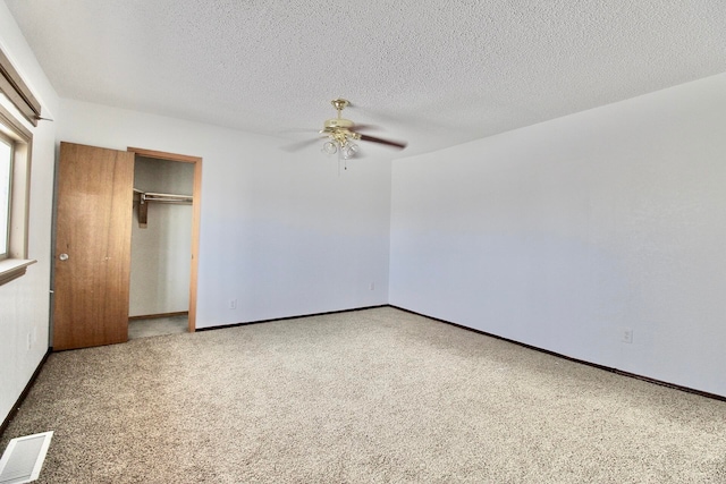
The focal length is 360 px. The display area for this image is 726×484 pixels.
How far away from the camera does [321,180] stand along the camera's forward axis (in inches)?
202

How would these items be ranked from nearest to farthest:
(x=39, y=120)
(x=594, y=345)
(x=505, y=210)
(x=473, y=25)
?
(x=473, y=25), (x=39, y=120), (x=594, y=345), (x=505, y=210)

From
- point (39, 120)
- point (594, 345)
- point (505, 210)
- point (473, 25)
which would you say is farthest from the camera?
point (505, 210)

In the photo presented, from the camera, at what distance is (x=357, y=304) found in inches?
219

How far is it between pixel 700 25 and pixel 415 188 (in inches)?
143

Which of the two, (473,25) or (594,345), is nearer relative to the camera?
(473,25)

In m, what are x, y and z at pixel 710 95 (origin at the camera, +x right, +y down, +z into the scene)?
(2.66, -1.12, 2.71)

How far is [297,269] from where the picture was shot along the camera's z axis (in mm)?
4941

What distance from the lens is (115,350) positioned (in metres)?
3.42

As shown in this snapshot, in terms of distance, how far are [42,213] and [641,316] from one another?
202 inches

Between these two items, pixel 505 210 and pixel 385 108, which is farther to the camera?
pixel 505 210

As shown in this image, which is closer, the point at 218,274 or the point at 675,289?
the point at 675,289

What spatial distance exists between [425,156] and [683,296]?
3406 millimetres

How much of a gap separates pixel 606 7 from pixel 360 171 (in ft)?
12.7

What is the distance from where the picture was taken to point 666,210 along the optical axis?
2.94 m

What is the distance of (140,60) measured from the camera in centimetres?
263

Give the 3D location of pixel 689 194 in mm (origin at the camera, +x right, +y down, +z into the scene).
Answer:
(2594, -379, 2826)

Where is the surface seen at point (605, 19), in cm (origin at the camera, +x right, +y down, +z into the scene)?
(137, -126, 201)

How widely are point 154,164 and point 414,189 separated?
144 inches

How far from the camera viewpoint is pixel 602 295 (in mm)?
3307

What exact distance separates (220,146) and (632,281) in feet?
14.8

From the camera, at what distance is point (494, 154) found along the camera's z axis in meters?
4.33

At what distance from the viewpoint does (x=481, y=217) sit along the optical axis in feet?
14.6
